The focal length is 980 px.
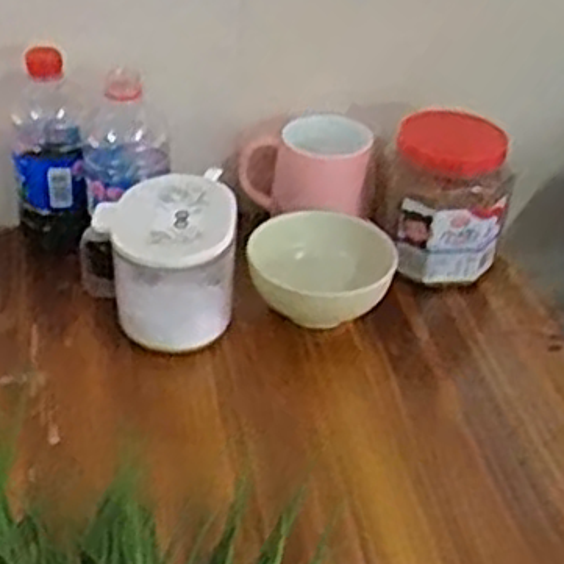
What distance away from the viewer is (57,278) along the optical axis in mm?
809

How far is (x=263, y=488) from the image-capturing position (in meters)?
0.649

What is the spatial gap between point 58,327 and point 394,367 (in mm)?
267

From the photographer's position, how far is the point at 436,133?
849mm

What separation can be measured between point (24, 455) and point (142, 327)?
0.142 m

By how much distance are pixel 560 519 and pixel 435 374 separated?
16.4cm

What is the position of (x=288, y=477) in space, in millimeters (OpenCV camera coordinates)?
(4, 133, 660)

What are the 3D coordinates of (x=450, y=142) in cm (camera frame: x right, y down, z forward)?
(14.0, -11.4, 84.1)

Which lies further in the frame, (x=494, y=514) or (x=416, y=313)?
(x=416, y=313)

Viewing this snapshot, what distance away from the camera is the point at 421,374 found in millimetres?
766

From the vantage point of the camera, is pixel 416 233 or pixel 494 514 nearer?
pixel 494 514

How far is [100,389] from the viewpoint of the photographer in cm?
73.6

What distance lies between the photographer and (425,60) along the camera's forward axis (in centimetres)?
108.3

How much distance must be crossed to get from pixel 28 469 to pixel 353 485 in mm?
220

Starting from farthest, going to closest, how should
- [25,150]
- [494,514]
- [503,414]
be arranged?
1. [25,150]
2. [503,414]
3. [494,514]

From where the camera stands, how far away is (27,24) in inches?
32.32

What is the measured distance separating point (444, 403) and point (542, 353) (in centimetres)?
10.5

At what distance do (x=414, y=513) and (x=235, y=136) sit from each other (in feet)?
1.390

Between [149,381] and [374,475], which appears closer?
[374,475]

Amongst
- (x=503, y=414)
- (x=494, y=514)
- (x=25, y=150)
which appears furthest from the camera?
(x=25, y=150)

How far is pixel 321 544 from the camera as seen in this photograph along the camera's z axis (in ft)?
2.016

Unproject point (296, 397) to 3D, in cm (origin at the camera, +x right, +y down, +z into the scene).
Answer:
(1.1, 8.8, 74.3)

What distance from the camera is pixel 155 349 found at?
76.6 cm
